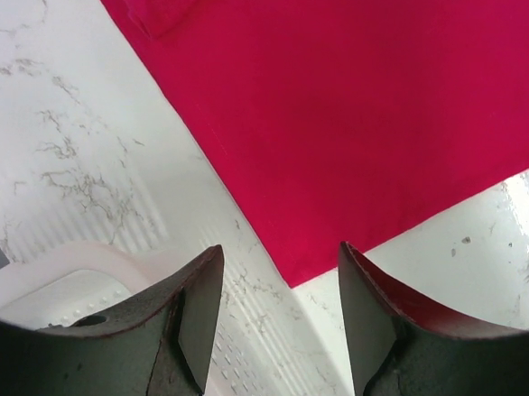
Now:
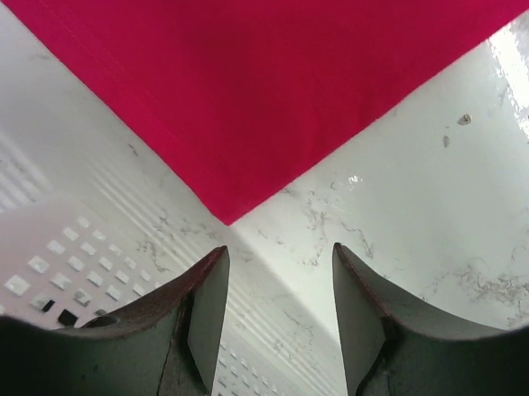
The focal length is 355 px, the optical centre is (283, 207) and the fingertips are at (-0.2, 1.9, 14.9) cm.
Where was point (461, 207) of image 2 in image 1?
[462, 301]
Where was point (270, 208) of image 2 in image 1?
[324, 280]
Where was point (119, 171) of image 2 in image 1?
[222, 237]
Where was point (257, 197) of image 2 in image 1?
[316, 270]
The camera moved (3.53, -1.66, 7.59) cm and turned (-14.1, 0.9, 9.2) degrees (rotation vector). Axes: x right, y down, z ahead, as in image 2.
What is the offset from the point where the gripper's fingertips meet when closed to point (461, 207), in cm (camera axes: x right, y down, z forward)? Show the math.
Same point in image 1: (462, 301)
Lens distortion: small, but there's too little parallax to triangulate reliably
Depth ≈ 17.6 cm
Right of the camera = (x - centre x) * depth / focal length = (461 - 283) * 17.6 / 355 = 8.8 cm
Down from the camera = (y - centre y) * depth / focal length = (207 - 207) * 17.6 / 355 = 0.0 cm
From the fingertips = (right, down, depth) - fingertips = (8.8, 0.0, 17.6) - (-0.2, 1.9, 14.9) = (9.0, -1.9, 2.7) cm
Would the fingertips close on that exact spot? no
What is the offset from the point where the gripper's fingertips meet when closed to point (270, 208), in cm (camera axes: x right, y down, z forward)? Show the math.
Same point in image 1: (324, 280)
Lens distortion: small
With the camera's turn undone = (324, 280) rotated by (14.1, -0.9, -9.2) degrees = (322, 185)
Disparity in x = 322 - 270 = 52 px
Pixels from centre = 322 - 283 = 39 px
Depth = (focal length * move right - pixels from centre * move ahead) / disparity = (355 * 3.53 - 39 * 7.59) / 52 = (1253.15 - 296.01) / 52 = 957.14 / 52 = 18.4 cm
Right of the camera = (x - centre x) * depth / focal length = (270 - 283) * 18.4 / 355 = -0.7 cm
Down from the camera = (y - centre y) * depth / focal length = (208 - 207) * 18.4 / 355 = 0.1 cm
From the fingertips = (right, down, depth) - fingertips = (-0.7, 0.1, 18.4) - (-0.2, 1.9, 14.9) = (-0.5, -1.8, 3.5) cm
Would the fingertips close on that exact spot? no
